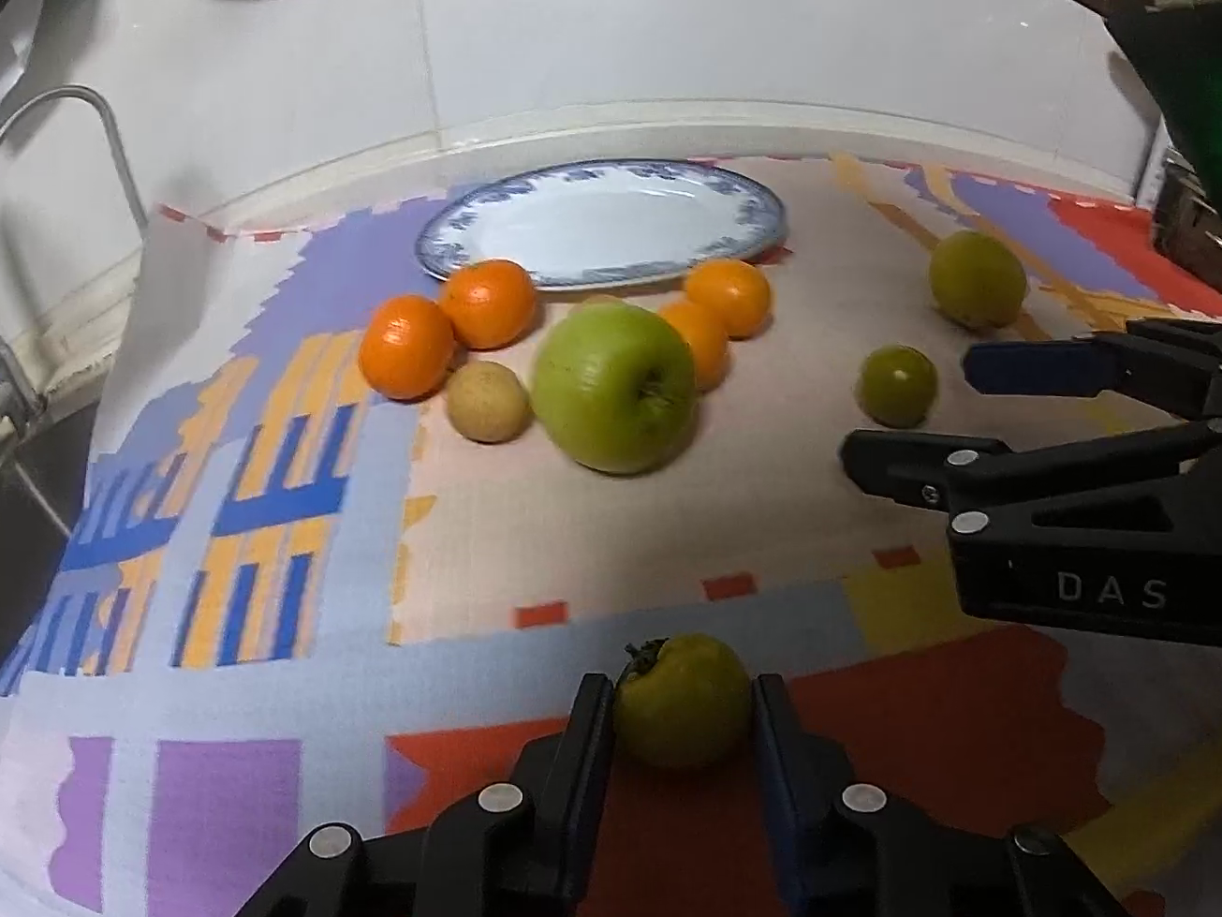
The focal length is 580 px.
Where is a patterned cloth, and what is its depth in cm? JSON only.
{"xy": [501, 509], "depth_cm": 16.9}
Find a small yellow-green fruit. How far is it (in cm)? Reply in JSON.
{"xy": [684, 724], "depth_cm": 10.5}
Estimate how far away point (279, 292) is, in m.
0.290
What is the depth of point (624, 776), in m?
0.120
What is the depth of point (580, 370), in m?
0.147
